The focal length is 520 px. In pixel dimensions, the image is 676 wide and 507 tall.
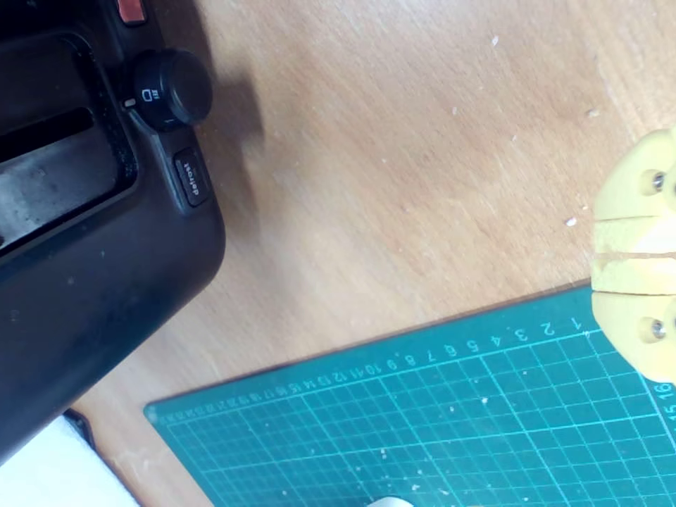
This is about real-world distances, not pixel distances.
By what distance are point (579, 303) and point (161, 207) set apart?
0.213m

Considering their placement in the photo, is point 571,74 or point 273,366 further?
point 273,366

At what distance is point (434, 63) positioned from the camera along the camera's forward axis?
249mm

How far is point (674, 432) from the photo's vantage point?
0.934 ft

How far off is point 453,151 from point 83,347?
0.191 metres

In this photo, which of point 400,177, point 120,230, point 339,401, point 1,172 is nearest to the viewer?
point 1,172

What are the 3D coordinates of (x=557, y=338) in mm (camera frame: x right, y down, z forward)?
(116, 45, 286)

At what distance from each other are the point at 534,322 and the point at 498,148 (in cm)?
9.6

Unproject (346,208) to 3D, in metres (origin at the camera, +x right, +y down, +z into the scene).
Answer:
(0.005, -0.026, 0.302)

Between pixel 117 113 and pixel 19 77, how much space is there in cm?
4.2

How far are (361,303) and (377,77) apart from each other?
0.448ft

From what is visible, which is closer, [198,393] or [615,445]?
[615,445]

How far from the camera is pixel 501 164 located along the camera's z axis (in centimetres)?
25.8

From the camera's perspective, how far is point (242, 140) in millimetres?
309

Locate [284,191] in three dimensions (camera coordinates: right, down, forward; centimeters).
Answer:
(-3.2, -3.7, 31.4)

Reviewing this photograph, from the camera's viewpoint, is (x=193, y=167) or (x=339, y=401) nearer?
(x=193, y=167)

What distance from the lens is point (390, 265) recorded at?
1.014 feet

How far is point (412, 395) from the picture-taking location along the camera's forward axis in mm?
347

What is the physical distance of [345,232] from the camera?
0.310m

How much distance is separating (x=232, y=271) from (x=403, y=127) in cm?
16.3

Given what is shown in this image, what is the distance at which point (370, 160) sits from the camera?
28.3 centimetres

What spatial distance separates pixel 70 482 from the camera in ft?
1.809

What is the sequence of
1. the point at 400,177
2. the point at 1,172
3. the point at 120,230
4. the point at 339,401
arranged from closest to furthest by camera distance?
1. the point at 1,172
2. the point at 120,230
3. the point at 400,177
4. the point at 339,401
